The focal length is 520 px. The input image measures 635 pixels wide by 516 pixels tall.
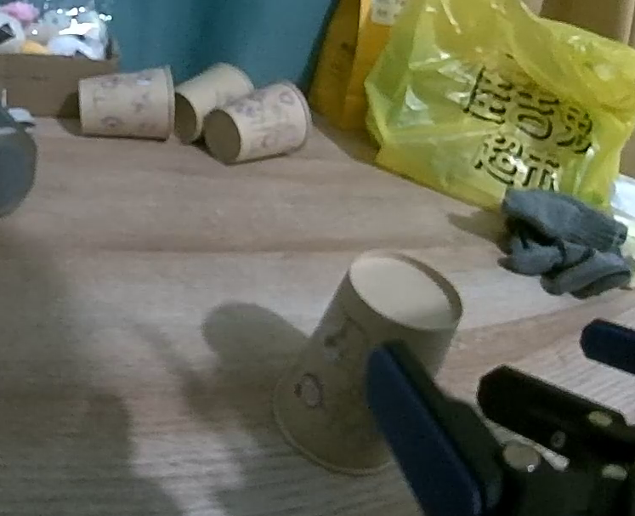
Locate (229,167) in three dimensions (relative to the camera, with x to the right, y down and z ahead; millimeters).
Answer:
(-79, -83, 466)

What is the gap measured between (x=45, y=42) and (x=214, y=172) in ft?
0.732

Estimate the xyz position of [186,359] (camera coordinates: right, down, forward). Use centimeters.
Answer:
(-6.5, 5.2, 25.7)

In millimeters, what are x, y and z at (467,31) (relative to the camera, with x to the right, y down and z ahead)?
(172, -228, 502)

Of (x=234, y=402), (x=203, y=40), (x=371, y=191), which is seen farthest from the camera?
(x=203, y=40)

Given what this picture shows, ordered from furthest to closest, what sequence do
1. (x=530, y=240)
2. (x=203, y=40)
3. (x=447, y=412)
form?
(x=203, y=40) → (x=530, y=240) → (x=447, y=412)

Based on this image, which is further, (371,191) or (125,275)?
(371,191)

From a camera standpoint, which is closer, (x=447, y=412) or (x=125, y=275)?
(x=447, y=412)

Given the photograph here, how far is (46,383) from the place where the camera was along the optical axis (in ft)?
0.693

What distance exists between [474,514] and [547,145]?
20.66 inches

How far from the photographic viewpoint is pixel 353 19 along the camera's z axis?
1.933 feet

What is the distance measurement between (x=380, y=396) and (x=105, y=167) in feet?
1.172

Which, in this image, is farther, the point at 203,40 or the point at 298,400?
the point at 203,40

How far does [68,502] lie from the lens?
0.169 meters

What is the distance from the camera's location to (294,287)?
1.108 feet

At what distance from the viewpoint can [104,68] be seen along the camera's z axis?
1.468 ft

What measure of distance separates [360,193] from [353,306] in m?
0.298

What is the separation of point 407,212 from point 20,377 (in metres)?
0.368

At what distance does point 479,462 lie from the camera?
0.083 m

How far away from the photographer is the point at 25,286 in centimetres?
25.8

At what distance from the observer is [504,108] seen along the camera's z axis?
0.534m

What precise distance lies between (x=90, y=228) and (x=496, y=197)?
0.403 meters

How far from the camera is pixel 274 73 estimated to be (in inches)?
25.74
